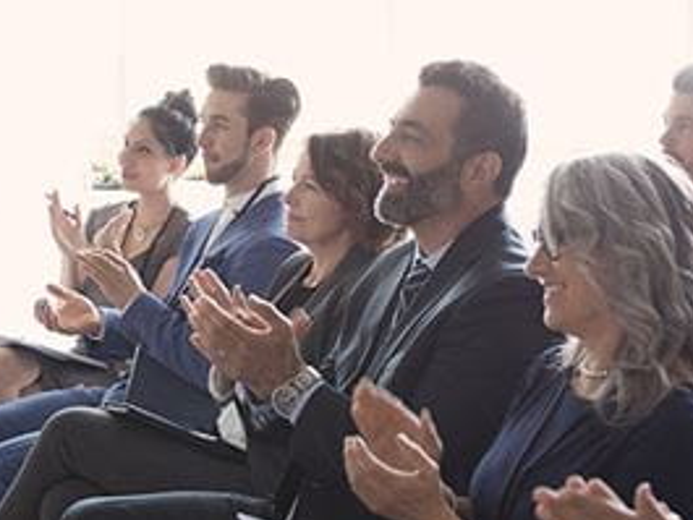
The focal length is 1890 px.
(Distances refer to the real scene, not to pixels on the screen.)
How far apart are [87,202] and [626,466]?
745 centimetres

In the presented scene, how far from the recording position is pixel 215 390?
3.60 metres

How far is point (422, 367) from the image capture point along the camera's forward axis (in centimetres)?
305

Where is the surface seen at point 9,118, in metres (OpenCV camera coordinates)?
(-1.95, -0.82, 10.92)

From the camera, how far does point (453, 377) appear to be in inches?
116

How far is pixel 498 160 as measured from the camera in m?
3.34

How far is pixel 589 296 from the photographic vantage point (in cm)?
258

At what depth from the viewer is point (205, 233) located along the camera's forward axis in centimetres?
458

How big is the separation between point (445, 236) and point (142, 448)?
2.42 feet

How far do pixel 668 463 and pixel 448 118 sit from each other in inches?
42.4

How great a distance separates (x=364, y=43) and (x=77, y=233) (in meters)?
5.56

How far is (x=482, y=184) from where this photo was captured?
3334mm

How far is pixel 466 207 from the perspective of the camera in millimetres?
3322

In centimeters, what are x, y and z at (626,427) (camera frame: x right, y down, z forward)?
(37, 22, 249)

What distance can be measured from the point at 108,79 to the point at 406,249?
7.21m

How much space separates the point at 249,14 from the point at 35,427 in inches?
251

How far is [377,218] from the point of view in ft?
12.0

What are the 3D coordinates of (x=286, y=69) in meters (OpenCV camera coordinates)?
(-0.33, -1.05, 10.32)
